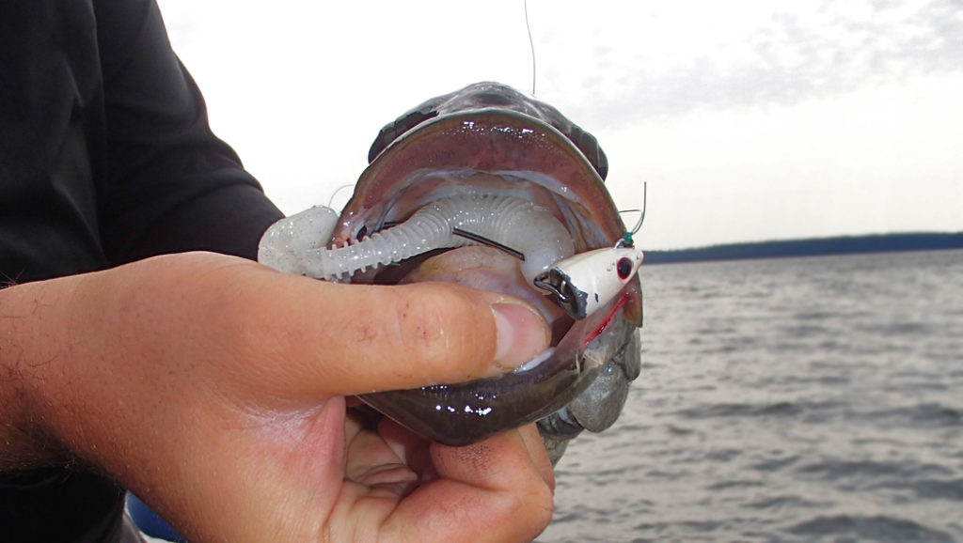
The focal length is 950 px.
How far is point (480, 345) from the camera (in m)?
0.19
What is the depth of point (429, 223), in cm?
23.0
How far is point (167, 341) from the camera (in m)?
0.19
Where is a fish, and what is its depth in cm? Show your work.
Pixel: (490, 249)
Edge pixels: (406, 114), (589, 428)
Span in the image = √((589 - 406)² + (428 - 114)²) = 363 px
Physical span ≈ 8.9 cm
Depth = focal length × physical span / span in the image = 950 × 8.9 / 363 = 23.3 cm
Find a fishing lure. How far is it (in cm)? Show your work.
Pixel: (593, 274)
Edge pixels: (555, 300), (644, 219)
Span in the image = √((644 - 555)² + (300 - 219)²) = 120 px
Physical span ≈ 2.8 cm
Depth = focal length × physical span / span in the image = 950 × 2.8 / 120 = 22.2 cm
